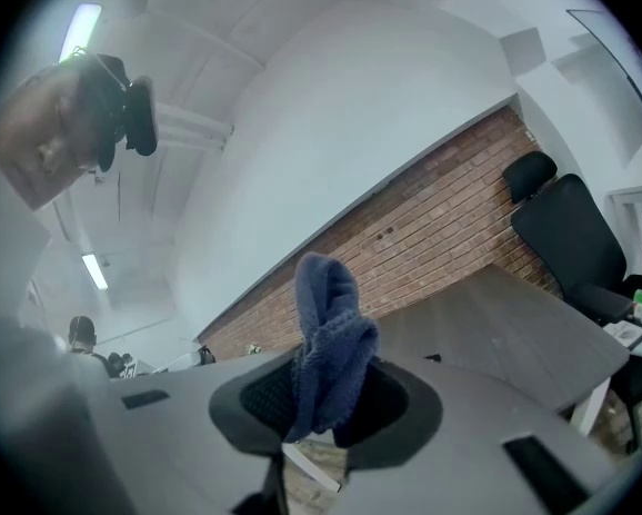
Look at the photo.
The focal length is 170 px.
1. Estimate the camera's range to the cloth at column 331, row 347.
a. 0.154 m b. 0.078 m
b
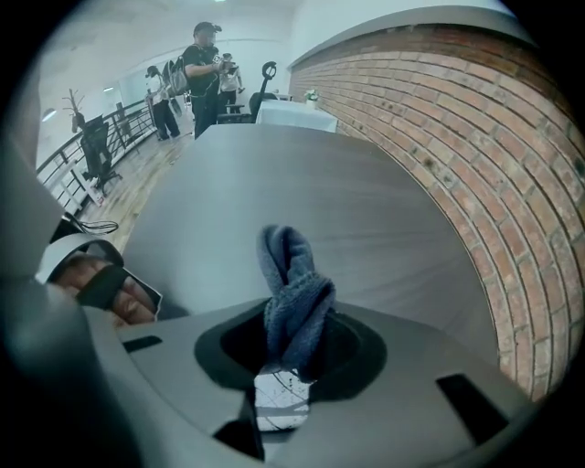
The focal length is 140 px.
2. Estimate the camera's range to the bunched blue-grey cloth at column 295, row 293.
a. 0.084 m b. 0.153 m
a
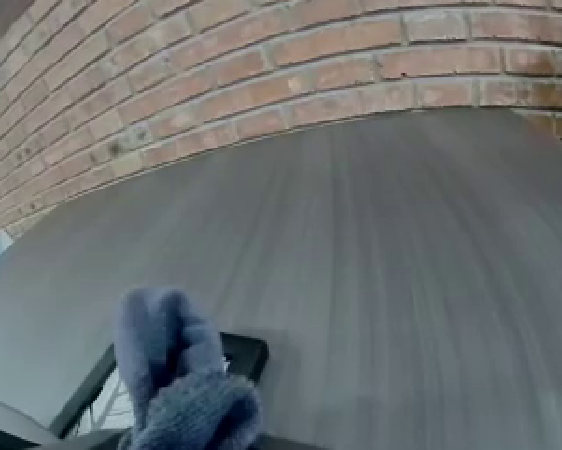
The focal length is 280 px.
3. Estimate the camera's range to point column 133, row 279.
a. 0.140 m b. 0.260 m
b
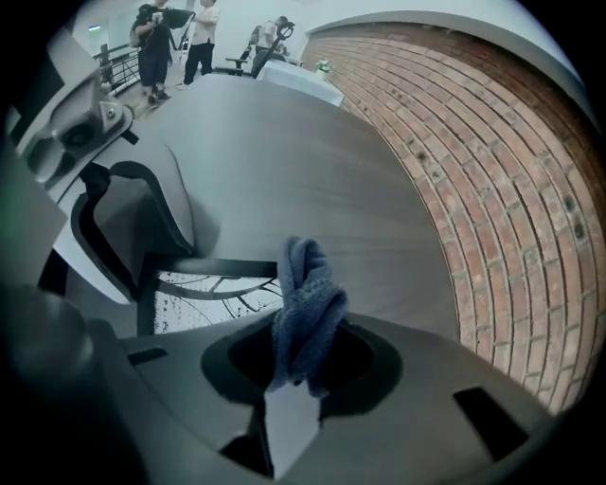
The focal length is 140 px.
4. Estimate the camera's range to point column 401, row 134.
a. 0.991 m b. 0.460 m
b
